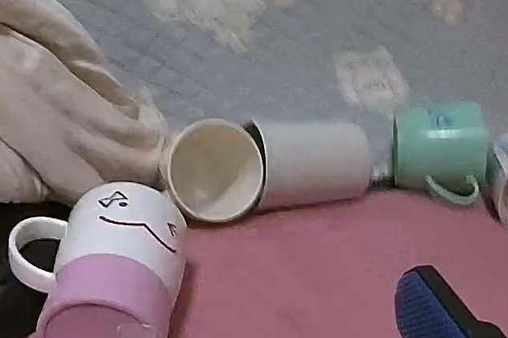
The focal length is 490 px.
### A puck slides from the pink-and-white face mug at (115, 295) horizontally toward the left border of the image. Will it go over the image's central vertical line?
No

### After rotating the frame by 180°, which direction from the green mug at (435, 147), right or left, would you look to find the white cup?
Right

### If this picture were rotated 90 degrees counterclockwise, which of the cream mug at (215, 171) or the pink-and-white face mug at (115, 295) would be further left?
The cream mug

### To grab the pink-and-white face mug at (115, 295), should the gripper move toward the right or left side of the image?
Left

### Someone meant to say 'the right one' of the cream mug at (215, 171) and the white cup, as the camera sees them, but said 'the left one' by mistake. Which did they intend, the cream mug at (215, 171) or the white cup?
The white cup

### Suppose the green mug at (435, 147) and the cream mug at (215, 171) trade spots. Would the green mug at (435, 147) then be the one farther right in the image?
No

